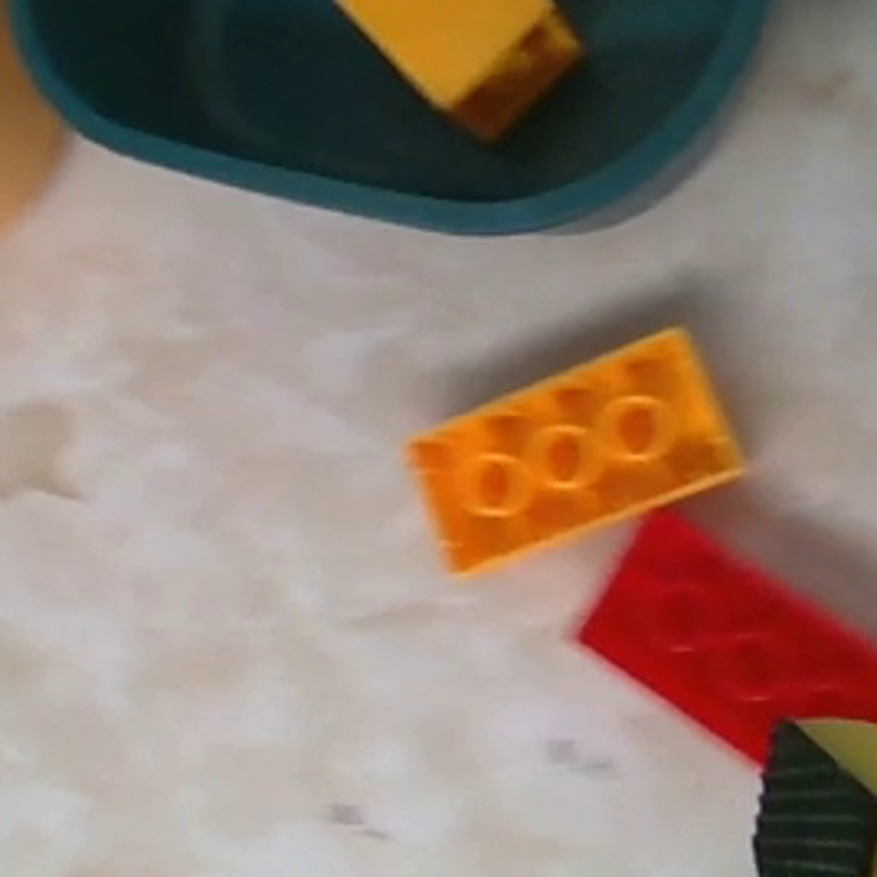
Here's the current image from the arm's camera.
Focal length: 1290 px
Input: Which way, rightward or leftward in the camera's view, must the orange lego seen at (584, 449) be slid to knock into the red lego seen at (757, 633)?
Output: Rightward.
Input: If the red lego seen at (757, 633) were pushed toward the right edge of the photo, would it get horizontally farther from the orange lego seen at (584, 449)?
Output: Yes.
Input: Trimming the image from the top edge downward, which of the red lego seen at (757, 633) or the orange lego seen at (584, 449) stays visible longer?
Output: The red lego.
